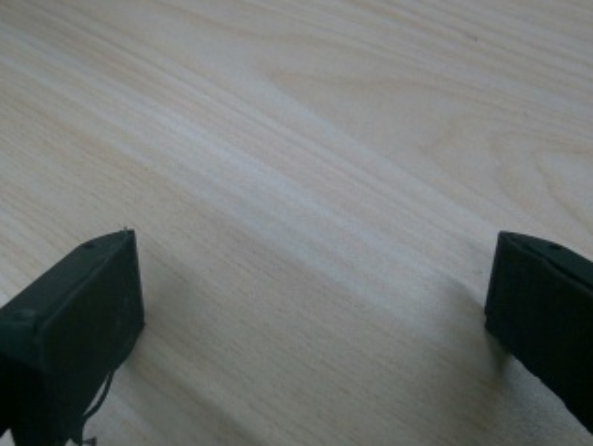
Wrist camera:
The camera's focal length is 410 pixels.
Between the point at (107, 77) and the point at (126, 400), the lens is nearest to the point at (126, 400).
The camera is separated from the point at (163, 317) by 0.10 metres.
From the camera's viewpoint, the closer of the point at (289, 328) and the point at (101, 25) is the point at (289, 328).
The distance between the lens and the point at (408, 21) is 0.16 metres.
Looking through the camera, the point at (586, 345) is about 0.07 metres away.
